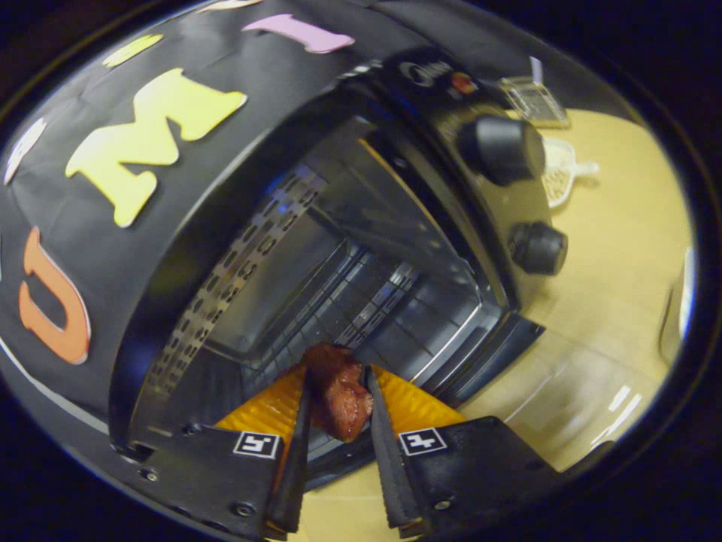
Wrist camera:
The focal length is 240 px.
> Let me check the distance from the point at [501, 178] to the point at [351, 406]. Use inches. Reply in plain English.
The Euclidean distance from the point at [501, 178] to the point at [351, 406] measures 5.1 inches.
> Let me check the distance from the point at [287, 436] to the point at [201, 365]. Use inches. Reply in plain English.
The Euclidean distance from the point at [287, 436] to the point at [201, 365] measures 9.4 inches.
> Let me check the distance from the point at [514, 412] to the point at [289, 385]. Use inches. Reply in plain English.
The Euclidean distance from the point at [514, 412] to the point at [289, 385] measures 5.7 inches.
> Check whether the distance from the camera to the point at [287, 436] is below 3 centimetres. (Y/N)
N.
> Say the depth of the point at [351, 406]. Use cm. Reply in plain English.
The point at [351, 406] sits 9.9 centimetres from the camera.
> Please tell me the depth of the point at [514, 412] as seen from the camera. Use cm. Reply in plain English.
In camera coordinates, the point at [514, 412] has a depth of 10.5 centimetres.
